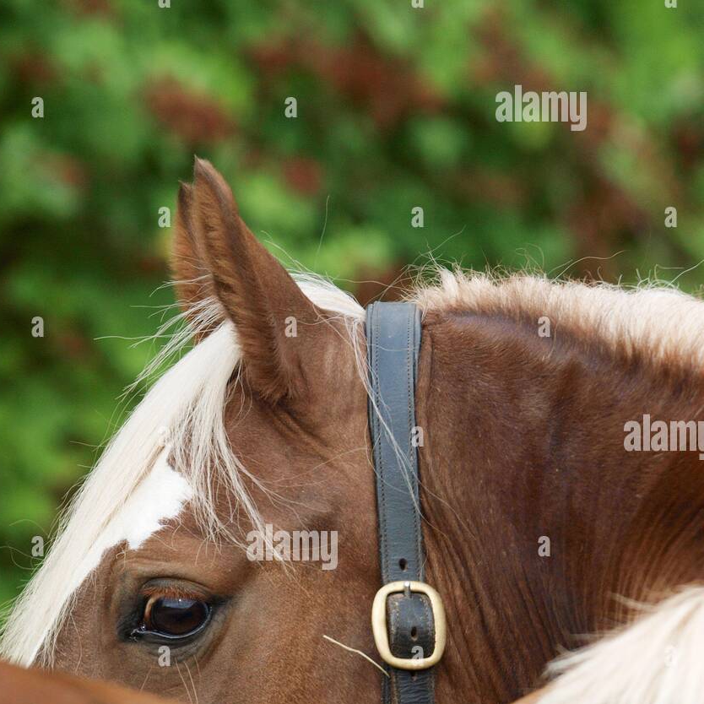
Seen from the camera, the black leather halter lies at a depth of 1159 millimeters.
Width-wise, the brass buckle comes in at 46 millimeters.
